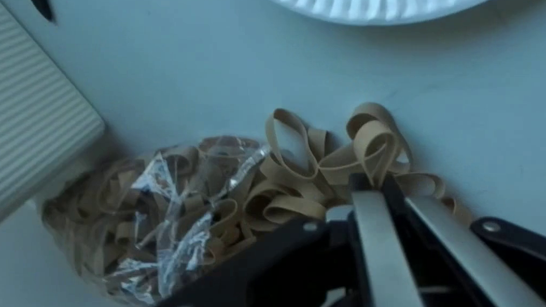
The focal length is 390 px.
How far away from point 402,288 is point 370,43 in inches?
6.36

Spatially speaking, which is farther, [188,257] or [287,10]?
[188,257]

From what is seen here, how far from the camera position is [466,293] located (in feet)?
0.291

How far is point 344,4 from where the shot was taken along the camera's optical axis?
0.190 m

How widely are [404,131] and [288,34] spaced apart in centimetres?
9.2

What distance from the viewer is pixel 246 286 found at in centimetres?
9.2

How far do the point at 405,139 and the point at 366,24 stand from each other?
83mm

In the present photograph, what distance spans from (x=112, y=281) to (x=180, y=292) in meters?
0.233

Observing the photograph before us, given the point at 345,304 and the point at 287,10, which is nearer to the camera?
the point at 345,304

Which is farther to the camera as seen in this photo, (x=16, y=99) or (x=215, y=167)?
(x=16, y=99)

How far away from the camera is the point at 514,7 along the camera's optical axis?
17.4 centimetres

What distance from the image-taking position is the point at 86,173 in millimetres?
371

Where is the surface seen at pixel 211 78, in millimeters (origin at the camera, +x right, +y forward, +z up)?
(-43, 283, 53)

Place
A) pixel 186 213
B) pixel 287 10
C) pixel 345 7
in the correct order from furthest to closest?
1. pixel 186 213
2. pixel 287 10
3. pixel 345 7

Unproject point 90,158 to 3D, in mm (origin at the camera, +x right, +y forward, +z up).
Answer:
(-181, 408, -5)

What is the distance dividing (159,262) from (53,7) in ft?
0.682

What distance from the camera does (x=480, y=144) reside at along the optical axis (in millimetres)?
221

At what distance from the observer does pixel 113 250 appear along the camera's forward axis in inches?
12.05

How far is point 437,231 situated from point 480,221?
0.065 feet

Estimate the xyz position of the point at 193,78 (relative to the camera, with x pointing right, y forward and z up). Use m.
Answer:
(-0.058, 0.290, 0.054)

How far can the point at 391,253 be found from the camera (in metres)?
0.098

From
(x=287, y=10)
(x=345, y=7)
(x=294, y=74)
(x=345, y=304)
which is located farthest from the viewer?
(x=294, y=74)

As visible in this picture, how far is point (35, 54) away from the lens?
0.341 meters
